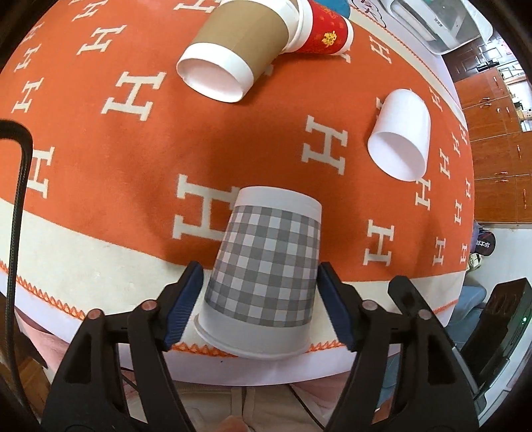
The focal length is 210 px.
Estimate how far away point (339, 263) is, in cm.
17.3
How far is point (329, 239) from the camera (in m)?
0.170
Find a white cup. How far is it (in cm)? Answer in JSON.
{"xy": [399, 140], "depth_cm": 14.3}
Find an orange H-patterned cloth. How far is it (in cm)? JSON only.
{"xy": [143, 164], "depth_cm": 12.9}
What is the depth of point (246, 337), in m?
0.081
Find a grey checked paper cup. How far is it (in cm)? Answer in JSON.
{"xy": [255, 312], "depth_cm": 8.5}
